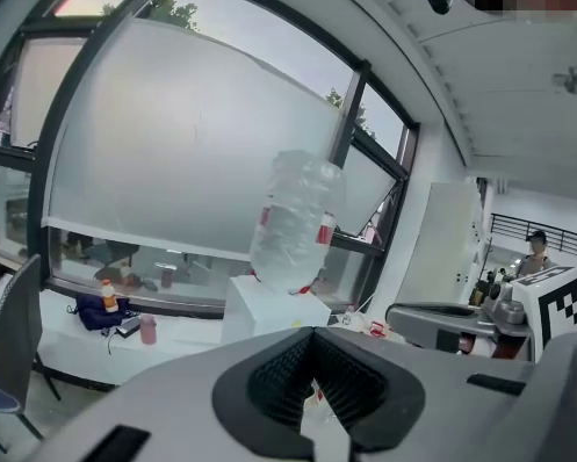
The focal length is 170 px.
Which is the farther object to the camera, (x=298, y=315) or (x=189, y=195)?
(x=189, y=195)

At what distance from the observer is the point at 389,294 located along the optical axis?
4.654 feet

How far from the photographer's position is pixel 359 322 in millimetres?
1352

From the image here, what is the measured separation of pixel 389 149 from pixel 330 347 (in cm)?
193.3

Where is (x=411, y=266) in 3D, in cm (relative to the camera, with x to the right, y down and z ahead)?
(108.7, 31.1, 130.9)

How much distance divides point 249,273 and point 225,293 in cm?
20.9

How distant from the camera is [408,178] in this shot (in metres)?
1.507

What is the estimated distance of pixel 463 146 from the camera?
1.459m

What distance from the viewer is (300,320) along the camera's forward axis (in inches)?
19.33

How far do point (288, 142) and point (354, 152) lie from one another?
23.27 inches

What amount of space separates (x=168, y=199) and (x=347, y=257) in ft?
4.901

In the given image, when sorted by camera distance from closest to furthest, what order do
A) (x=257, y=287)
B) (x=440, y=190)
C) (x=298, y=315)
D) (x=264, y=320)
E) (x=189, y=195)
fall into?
(x=264, y=320), (x=298, y=315), (x=257, y=287), (x=189, y=195), (x=440, y=190)

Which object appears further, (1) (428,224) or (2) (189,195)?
(1) (428,224)

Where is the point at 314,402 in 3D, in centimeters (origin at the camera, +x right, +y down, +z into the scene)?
(10.9, 98.2, 74.4)

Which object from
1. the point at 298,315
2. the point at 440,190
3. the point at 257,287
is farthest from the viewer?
the point at 440,190

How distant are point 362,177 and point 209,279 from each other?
4.627 ft

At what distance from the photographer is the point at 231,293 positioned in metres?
0.604

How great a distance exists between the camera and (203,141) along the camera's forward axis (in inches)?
33.61

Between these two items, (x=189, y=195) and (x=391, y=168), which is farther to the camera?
(x=391, y=168)

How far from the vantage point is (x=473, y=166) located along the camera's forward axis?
5.568 feet

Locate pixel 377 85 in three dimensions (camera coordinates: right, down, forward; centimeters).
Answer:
(73.7, -132.1, 119.1)

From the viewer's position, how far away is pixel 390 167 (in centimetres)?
139.1

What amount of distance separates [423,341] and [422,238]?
1564 mm
